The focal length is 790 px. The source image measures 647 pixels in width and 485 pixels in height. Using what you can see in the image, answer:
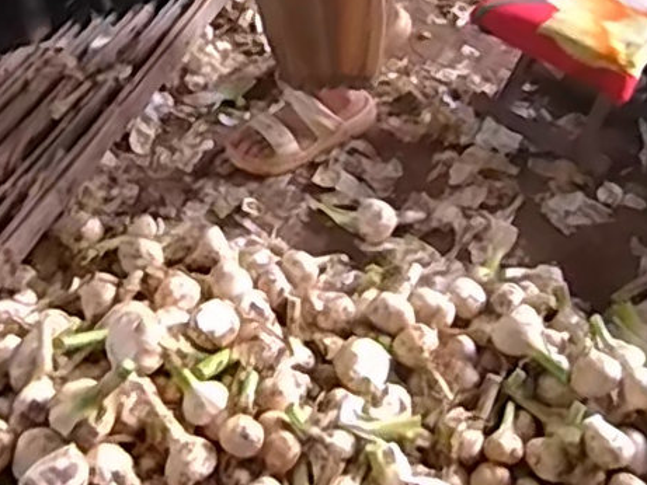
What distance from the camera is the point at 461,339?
1.031 m

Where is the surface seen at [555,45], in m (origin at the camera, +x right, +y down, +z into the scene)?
(0.365, -0.309, 1.185)

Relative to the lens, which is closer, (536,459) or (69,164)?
(536,459)

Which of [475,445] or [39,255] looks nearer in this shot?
[475,445]

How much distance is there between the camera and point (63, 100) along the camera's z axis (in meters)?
1.281

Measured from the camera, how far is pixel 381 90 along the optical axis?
1.415 m

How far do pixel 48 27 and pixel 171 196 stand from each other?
430mm

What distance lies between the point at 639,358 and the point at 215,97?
2.757 feet

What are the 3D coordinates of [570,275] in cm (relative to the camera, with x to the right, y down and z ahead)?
(37.2, 4.8, 116.4)

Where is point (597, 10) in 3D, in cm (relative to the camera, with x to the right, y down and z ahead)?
(44.2, -37.4, 120.7)

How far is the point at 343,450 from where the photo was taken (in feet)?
2.794

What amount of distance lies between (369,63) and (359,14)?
9.8 centimetres

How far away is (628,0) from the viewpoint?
1237mm

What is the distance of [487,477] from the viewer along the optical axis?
934 millimetres

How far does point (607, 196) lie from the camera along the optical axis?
49.63 inches

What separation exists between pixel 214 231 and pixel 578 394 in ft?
1.811

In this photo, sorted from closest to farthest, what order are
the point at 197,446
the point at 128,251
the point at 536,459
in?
the point at 197,446 < the point at 536,459 < the point at 128,251

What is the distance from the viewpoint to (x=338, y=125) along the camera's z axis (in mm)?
1316

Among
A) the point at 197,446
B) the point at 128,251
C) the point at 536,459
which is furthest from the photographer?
the point at 128,251

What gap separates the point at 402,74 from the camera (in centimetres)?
145.1

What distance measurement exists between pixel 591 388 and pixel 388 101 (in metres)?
0.648

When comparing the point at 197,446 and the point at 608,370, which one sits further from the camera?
the point at 608,370

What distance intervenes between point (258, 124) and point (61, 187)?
1.055 feet
